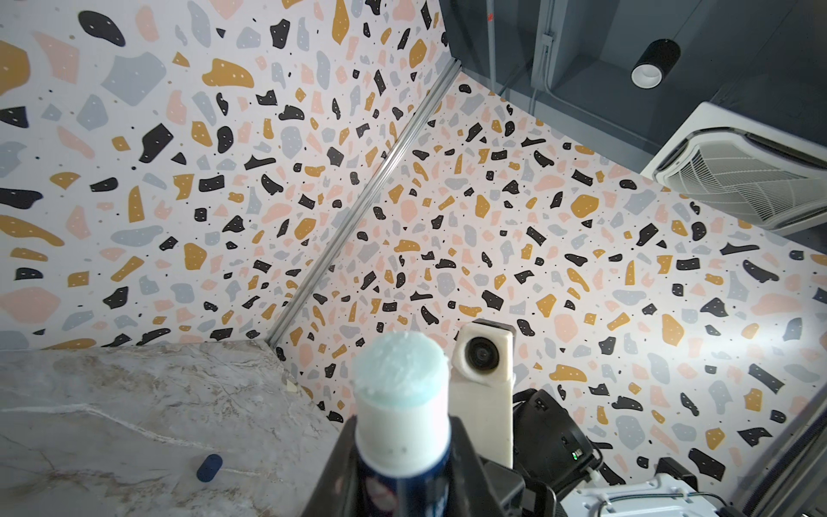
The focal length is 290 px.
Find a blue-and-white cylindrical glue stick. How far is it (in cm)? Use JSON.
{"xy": [400, 369], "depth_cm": 6.7}
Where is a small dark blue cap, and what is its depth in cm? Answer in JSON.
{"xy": [208, 469], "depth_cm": 42.8}
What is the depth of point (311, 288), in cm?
87.1
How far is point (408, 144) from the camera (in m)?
0.845
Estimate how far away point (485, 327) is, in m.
0.186
